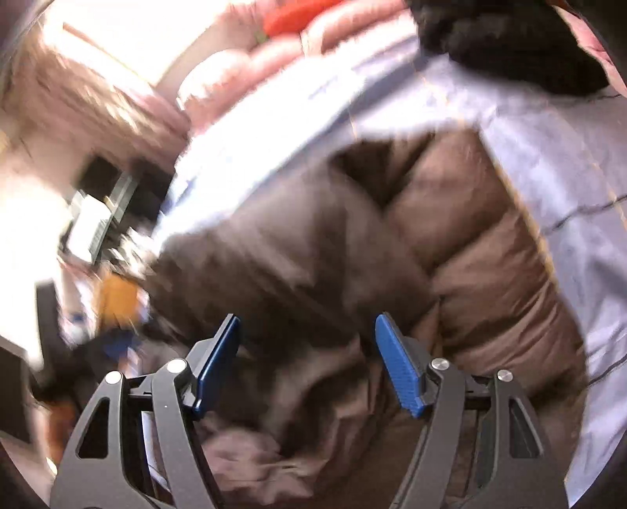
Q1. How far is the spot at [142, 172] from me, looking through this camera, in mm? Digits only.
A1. 1592

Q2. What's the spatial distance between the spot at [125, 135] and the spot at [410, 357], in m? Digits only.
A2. 2.134

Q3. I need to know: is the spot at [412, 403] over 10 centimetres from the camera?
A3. no

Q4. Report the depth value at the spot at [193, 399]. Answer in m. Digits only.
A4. 0.062

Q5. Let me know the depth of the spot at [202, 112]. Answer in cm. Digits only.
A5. 106.0

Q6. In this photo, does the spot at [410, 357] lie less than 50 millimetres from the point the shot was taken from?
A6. no

